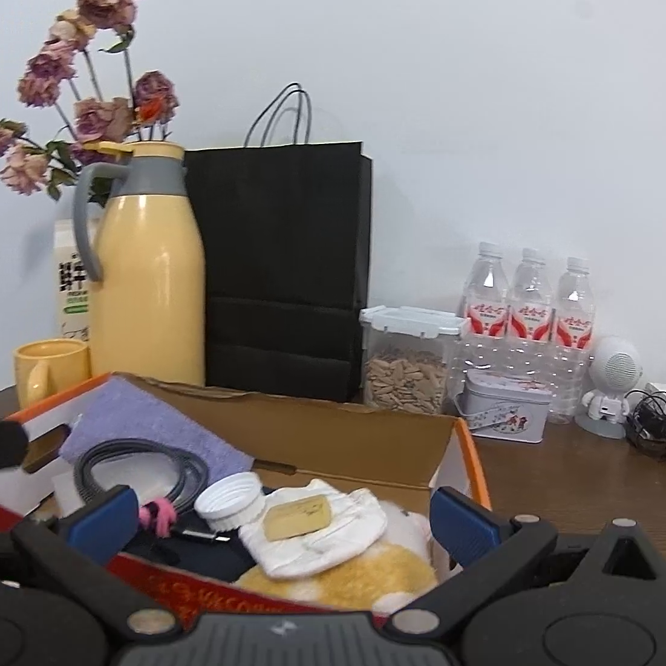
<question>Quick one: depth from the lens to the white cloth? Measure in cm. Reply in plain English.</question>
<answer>About 20.2 centimeters.</answer>
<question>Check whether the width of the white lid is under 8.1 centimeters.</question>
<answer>Yes</answer>
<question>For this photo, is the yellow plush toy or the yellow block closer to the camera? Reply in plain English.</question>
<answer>Closer: the yellow plush toy</answer>
